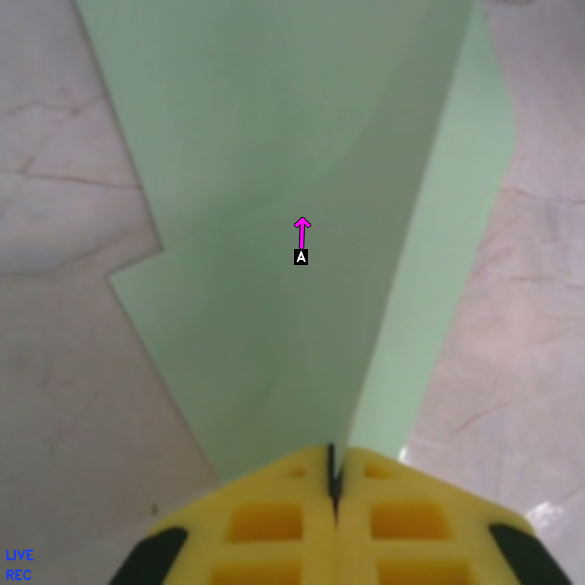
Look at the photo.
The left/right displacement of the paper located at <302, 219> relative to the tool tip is 0.7 cm to the left.
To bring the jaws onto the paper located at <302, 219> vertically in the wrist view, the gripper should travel 4.1 cm up.
